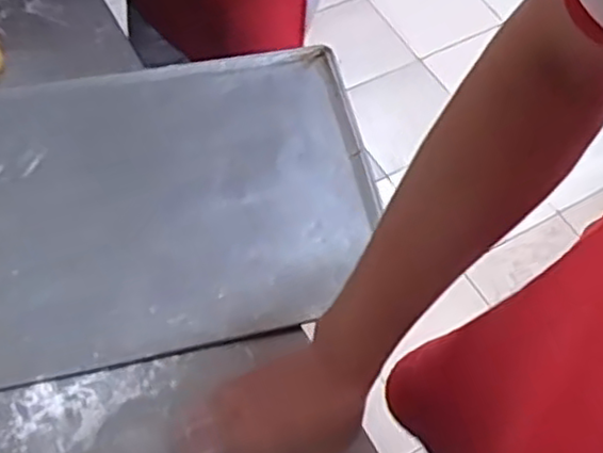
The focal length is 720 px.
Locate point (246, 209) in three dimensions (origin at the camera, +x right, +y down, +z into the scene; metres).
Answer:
(-0.052, -0.016, 0.707)

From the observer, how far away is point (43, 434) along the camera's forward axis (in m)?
0.59

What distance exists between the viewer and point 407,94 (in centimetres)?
192.8

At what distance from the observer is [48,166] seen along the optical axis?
74.7cm

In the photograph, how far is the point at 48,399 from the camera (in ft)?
2.01

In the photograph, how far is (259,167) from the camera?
0.74m

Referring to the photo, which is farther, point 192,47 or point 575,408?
point 192,47

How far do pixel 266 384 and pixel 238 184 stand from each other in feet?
0.86

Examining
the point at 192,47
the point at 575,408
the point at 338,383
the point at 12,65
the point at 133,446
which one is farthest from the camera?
the point at 192,47

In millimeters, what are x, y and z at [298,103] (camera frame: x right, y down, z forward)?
(-2, -131, 781)

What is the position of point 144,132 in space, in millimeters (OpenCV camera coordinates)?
(-162, -97, 770)

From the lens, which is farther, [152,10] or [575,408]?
[152,10]

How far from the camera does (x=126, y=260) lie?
0.68 m

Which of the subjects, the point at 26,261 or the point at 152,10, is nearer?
the point at 26,261

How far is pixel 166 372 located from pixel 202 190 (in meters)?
0.19

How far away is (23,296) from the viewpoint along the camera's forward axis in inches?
26.33

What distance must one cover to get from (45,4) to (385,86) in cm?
117.3

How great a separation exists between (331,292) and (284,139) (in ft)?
0.63

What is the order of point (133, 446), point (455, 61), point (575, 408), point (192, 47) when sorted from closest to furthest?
point (575, 408) < point (133, 446) < point (192, 47) < point (455, 61)

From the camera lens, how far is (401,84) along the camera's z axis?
1932 millimetres

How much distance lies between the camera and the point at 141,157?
753 mm

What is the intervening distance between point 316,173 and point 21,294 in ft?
0.97

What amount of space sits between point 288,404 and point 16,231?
1.146ft
